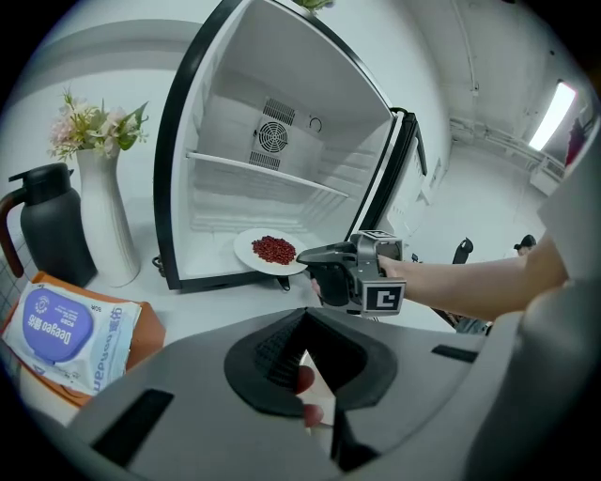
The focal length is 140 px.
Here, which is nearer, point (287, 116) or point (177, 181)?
point (177, 181)

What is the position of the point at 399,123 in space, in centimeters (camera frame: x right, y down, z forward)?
(24.2, -28.8, 25.1)

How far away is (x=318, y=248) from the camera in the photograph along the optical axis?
26.0 cm

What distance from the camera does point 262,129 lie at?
0.298m

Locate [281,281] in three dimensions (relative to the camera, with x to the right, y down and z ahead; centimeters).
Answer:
(-4.5, 9.1, 29.7)

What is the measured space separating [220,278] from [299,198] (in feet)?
1.183

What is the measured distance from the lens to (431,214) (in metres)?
2.330

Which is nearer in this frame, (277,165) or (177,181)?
(177,181)

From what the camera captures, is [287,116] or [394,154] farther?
[287,116]

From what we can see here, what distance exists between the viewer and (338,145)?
373 mm

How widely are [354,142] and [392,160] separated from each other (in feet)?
0.383

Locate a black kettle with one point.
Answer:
(52, 226)

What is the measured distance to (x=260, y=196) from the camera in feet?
1.326

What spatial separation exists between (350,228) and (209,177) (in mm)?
387

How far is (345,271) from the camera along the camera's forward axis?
232mm

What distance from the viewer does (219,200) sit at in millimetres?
339

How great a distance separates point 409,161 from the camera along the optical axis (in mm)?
282

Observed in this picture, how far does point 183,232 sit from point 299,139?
1.256 feet
